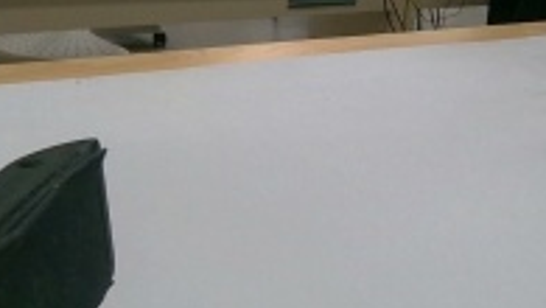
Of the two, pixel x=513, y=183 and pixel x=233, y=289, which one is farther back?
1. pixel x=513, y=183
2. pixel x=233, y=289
1. pixel x=513, y=183
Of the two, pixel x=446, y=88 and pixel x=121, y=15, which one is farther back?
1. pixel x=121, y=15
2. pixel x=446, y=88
1. pixel x=121, y=15
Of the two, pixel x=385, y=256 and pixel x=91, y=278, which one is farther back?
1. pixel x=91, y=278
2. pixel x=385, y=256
2. pixel x=385, y=256
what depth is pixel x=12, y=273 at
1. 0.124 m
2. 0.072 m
2. 0.072 m
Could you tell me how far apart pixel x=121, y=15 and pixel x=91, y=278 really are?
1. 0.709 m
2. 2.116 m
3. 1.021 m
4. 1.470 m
4. 1.470 m
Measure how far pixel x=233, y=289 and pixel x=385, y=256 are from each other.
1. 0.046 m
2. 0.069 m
2. 0.069 m
